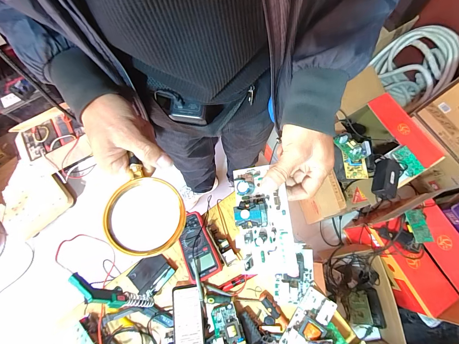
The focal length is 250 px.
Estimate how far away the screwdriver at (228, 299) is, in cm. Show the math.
Opposite edges: (205, 299), (258, 299)
Actual size across the view ≈ 14.5 cm
Size in pixels = 258 - 205 = 53 px
Distance = focal length * actual size / size in pixels = 250 * 14.5 / 53 = 68.4 cm
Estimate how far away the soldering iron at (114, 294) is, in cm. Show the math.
Opposite edges: (68, 279), (151, 307)
Actual size across the view ≈ 20.2 cm
Size in pixels = sqrt((151 - 68)^2 + (307 - 279)^2) = 88 px
Distance = focal length * actual size / size in pixels = 250 * 20.2 / 88 = 57.4 cm
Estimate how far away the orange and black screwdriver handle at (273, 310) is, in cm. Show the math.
Opposite edges: (261, 292), (286, 327)
Actual size across the view ≈ 11.3 cm
Size in pixels = sqrt((286 - 261)^2 + (327 - 292)^2) = 43 px
Distance = focal length * actual size / size in pixels = 250 * 11.3 / 43 = 65.7 cm
